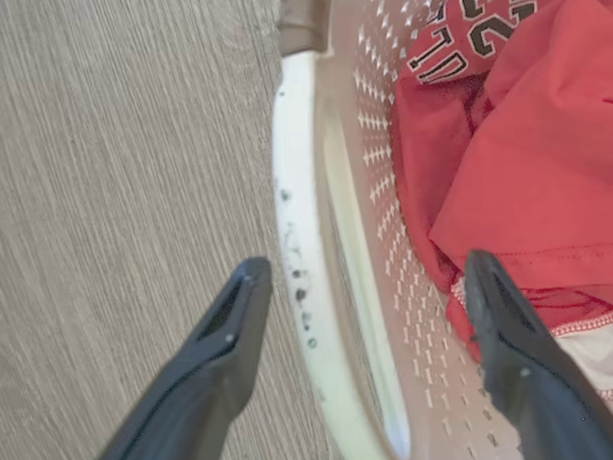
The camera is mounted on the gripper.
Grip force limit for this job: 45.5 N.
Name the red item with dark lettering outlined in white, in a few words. A piece of red fabric
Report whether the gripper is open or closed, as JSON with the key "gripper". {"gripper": "open"}
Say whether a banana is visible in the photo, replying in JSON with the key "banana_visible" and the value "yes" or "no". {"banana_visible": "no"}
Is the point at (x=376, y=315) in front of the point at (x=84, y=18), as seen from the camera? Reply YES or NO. YES
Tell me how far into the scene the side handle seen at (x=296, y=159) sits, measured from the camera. 10.6 cm
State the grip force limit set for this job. 45.5 N
